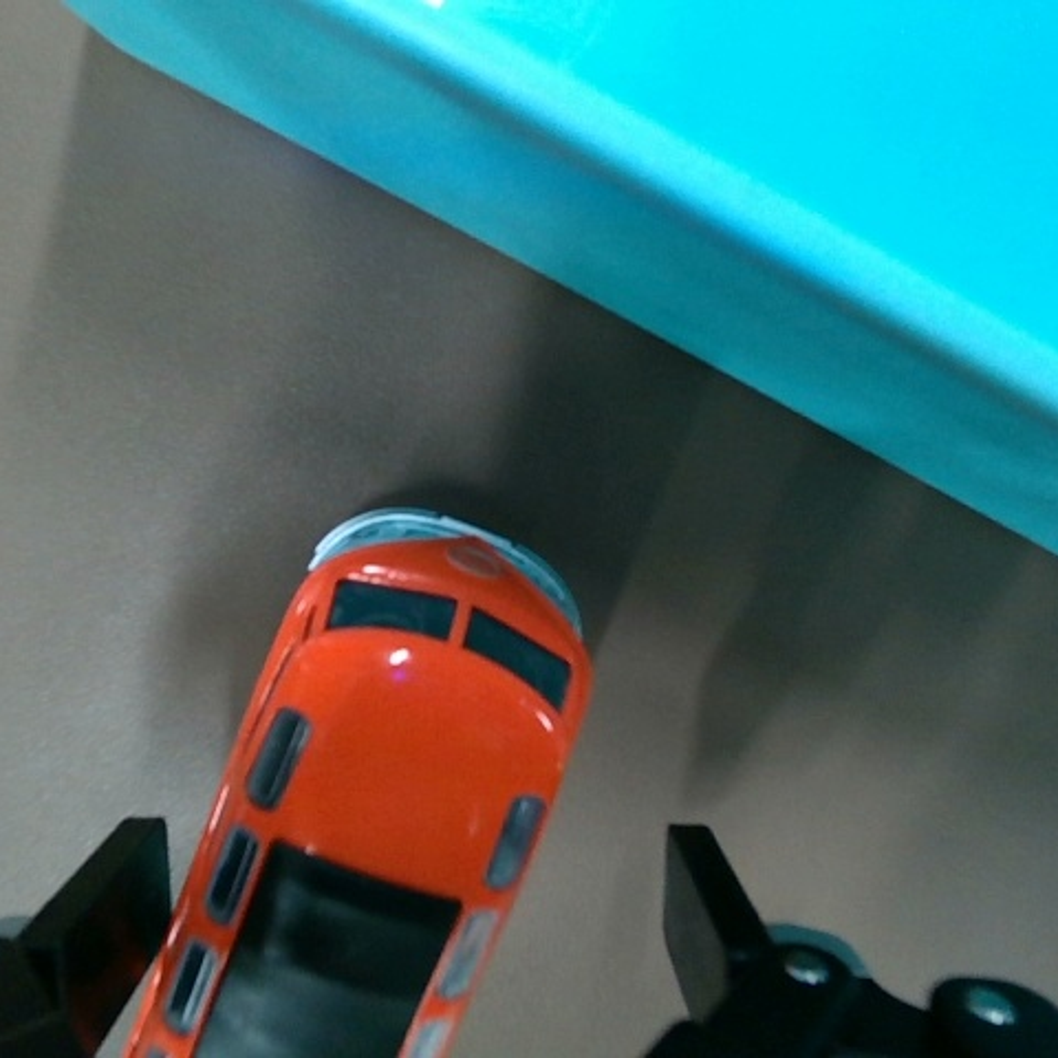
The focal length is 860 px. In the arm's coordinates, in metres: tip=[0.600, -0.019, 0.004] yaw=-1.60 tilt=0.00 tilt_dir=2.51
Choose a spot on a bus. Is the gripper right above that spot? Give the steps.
Bus: at (411, 752)
Spot straight below the gripper: (425, 842)
Gap right in the image ~ 0.001 m
Gap up in the image ~ 0.035 m
Image right, in the arm's axes = (cos(yaw), sin(yaw)) = (cos(-1.60), sin(-1.60)) = (-0.029, -1.000)
Image up, in the arm's axes = (-sin(yaw), cos(yaw)) = (1.000, -0.029)
Move = gap right * image right + gap up * image up = 0.001 * (-0.029, -1.000) + 0.035 * (1.000, -0.029) = (0.035, -0.002) m
Goal = tip + move = (0.600, -0.019) + (0.035, -0.002) = (0.635, -0.021) m
Length of the move = sqrt(0.035**2 + (-0.002)**2) = 0.035 m
Lined up (within 0.02 m)? 0.035 >= 0.02, so no
